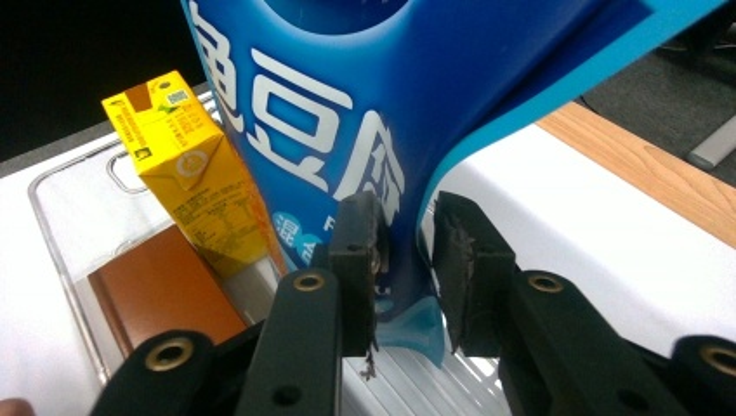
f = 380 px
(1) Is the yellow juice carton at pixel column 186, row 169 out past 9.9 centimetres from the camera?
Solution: yep
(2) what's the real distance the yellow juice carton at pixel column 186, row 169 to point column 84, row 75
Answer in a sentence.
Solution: A straight line from the yellow juice carton at pixel column 186, row 169 to point column 84, row 75 would be 120.3 centimetres long.
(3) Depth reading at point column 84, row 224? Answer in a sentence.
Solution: The range from the camera to point column 84, row 224 is 27.2 centimetres.
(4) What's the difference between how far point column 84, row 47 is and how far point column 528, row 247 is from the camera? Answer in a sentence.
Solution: Along the optical axis, point column 84, row 47 lies beyond point column 528, row 247 by 76.4 centimetres.
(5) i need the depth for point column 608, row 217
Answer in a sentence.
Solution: Seen from the camera, point column 608, row 217 lies at a depth of 27.1 centimetres.
